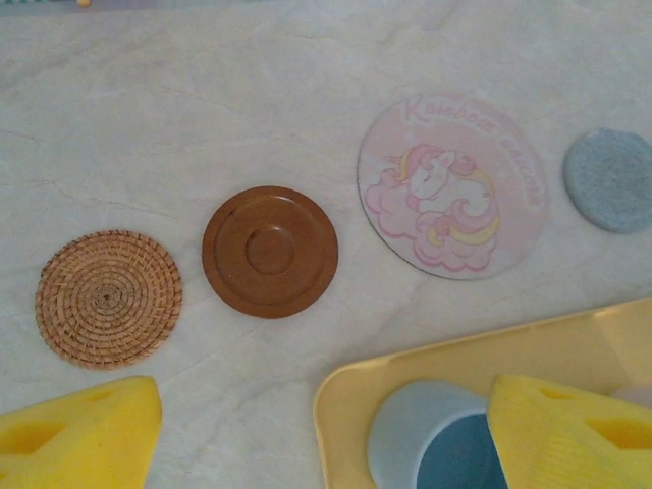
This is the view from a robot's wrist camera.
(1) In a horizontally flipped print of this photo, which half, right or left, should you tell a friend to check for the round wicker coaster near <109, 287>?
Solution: Right
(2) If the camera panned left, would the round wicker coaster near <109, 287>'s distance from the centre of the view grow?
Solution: No
